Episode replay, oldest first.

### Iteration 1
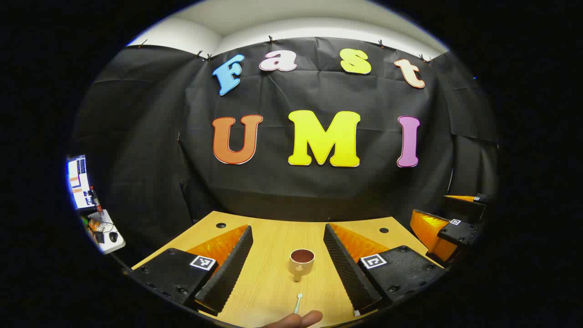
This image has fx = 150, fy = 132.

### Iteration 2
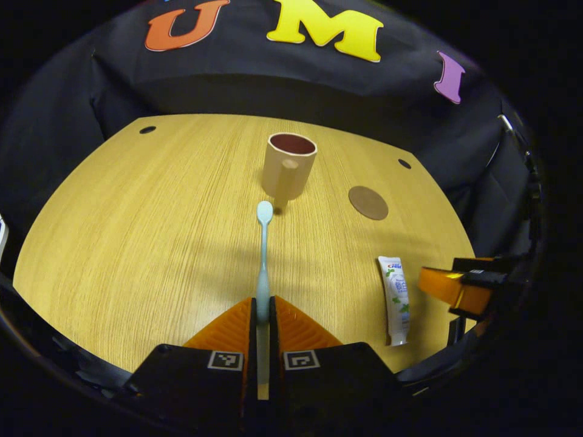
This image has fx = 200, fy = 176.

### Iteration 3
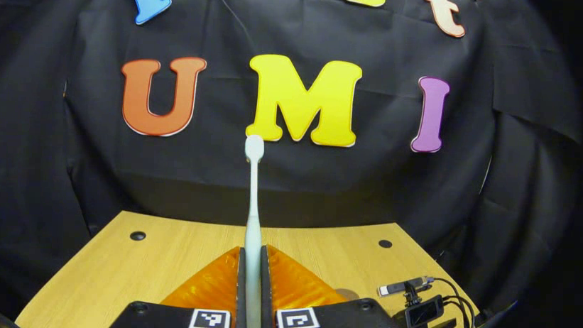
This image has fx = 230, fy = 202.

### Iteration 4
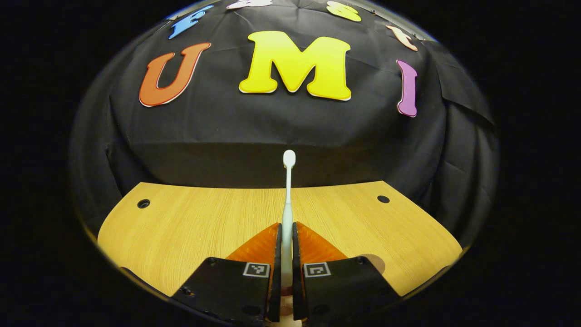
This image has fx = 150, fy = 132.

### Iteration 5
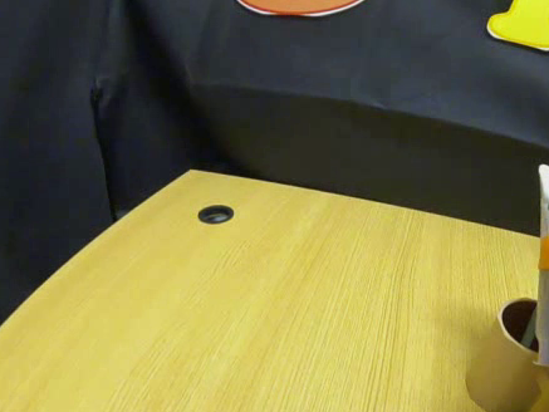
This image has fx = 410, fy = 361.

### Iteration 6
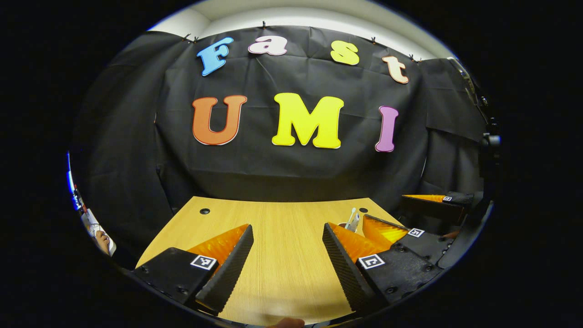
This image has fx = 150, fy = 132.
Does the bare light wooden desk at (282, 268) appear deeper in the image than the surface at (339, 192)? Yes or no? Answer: No
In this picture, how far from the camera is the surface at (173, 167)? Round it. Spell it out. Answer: Twenty inches
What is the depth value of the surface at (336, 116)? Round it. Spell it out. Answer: Twenty inches
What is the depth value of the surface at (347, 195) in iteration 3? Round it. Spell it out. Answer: Thirty inches
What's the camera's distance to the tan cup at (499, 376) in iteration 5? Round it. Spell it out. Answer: Ten inches
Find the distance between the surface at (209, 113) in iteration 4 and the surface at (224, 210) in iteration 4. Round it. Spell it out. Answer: Twelve inches
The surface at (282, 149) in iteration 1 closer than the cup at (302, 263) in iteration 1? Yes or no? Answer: No
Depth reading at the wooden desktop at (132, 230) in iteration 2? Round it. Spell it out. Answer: Eight inches
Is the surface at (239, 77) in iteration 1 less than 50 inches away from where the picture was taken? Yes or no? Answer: Yes
